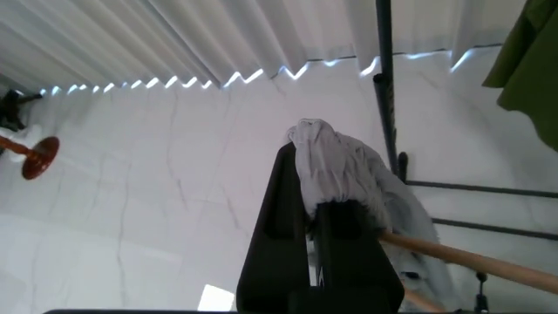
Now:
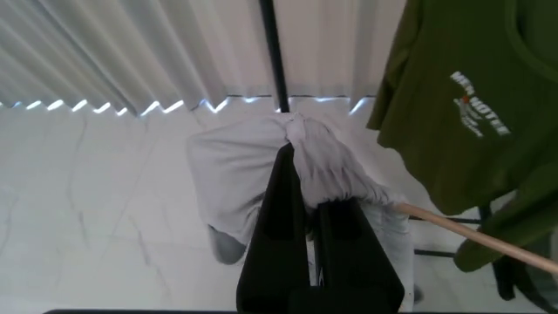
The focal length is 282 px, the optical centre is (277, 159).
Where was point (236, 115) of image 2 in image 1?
[317, 80]
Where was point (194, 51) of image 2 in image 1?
[273, 15]
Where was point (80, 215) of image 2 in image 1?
[178, 181]
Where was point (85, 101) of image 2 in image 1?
[176, 77]
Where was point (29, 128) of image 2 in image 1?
[134, 105]
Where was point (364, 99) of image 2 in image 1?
[471, 51]
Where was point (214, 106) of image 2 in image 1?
[294, 73]
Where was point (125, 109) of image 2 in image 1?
[210, 82]
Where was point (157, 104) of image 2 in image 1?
[238, 74]
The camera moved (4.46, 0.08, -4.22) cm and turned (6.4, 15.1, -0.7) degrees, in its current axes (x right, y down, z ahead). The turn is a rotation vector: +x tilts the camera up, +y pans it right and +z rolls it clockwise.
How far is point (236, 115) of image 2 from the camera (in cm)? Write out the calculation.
In image 1: (317, 80)
Lens distortion: small
Without the rotation = (317, 80) rotated by (-6.4, -15.1, 0.7) degrees = (243, 113)
Disparity in x = 243 - 236 = 7 px, too small to triangulate
Estimated depth ≈ 164.4 cm
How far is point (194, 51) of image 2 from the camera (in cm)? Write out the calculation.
In image 1: (273, 15)
Lens distortion: small
Without the rotation = (273, 15) rotated by (-6.4, -15.1, 0.7) degrees = (200, 48)
Disparity in x = 200 - 194 = 6 px, too small to triangulate
Estimated depth ≈ 138.6 cm
